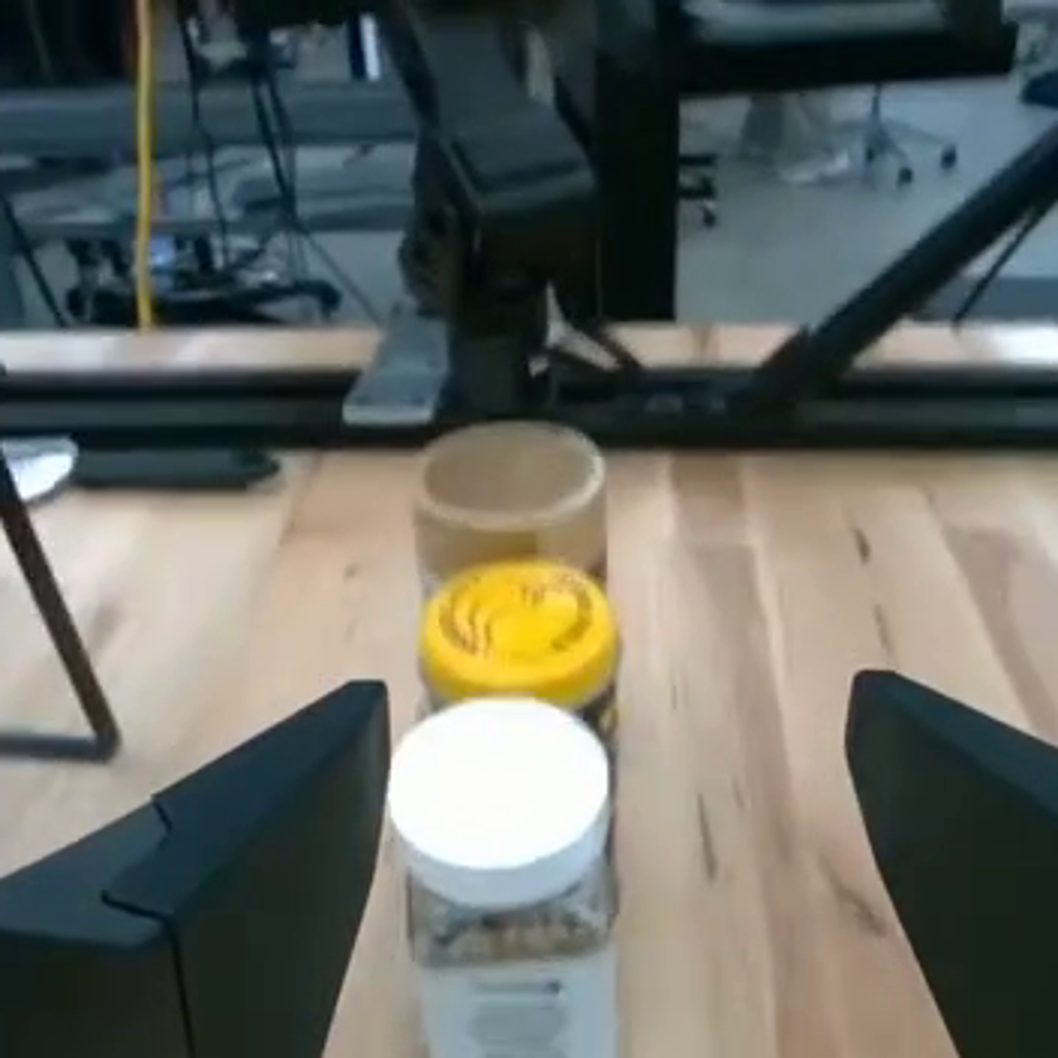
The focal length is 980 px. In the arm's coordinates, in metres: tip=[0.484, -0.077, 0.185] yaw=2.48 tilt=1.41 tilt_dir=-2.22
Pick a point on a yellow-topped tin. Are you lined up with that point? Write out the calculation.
Yellow-topped tin: pixel (518, 617)
Spot straight below the gripper: below the image
Gap right in the image ≈ -0.020 m
Gap up in the image ≈ 0.116 m
Image right, in the arm's axes = (cos(yaw), sin(yaw)) = (cos(2.48), sin(2.48)) = (-0.789, 0.614)
Image up, in the arm's axes = (-sin(yaw), cos(yaw)) = (-0.614, -0.789)
Move = gap right · image right + gap up · image up = -0.020 · (-0.789, 0.614) + 0.116 · (-0.614, -0.789) = (-0.055, -0.104) m
Target = tip + move = (0.484, -0.077) + (-0.055, -0.104) = (0.429, -0.181) m
Length of the move = √((-0.055)² + (-0.104)²) = 0.118 m
Lined up (within 0.02 m)? 0.118 ≥ 0.02, so no
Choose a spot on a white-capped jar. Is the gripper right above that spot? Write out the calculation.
White-capped jar: pixel (497, 776)
Spot straight below the gripper: below the image
Gap right in the image ≈ -0.023 m
Gap up in the image ≈ 0.067 m
Image right, in the arm's axes = (cos(yaw), sin(yaw)) = (cos(2.48), sin(2.48)) = (-0.789, 0.614)
Image up, in the arm's axes = (-sin(yaw), cos(yaw)) = (-0.614, -0.789)
Move = gap right · image right + gap up · image up = -0.023 · (-0.789, 0.614) + 0.067 · (-0.614, -0.789) = (-0.023, -0.067) m
Target = tip + move = (0.484, -0.077) + (-0.023, -0.067) = (0.461, -0.144) m
Length of the move = √((-0.023)² + (-0.067)²) = 0.071 m
Lined up (within 0.02 m)? 0.071 ≥ 0.02, so no
